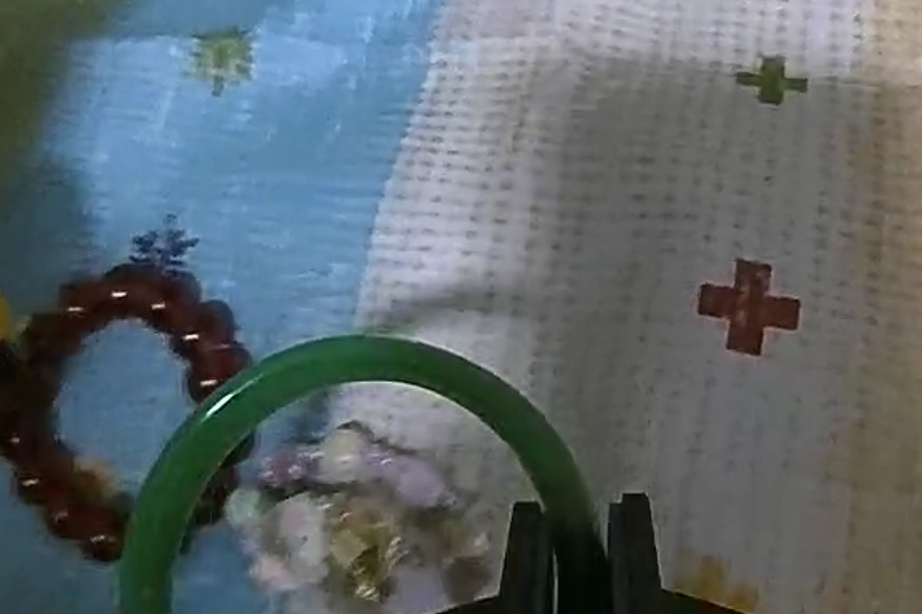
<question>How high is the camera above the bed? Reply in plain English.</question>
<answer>It's 18.3 cm up.</answer>
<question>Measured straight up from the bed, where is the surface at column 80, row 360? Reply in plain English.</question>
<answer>It's 0.0 cm up.</answer>
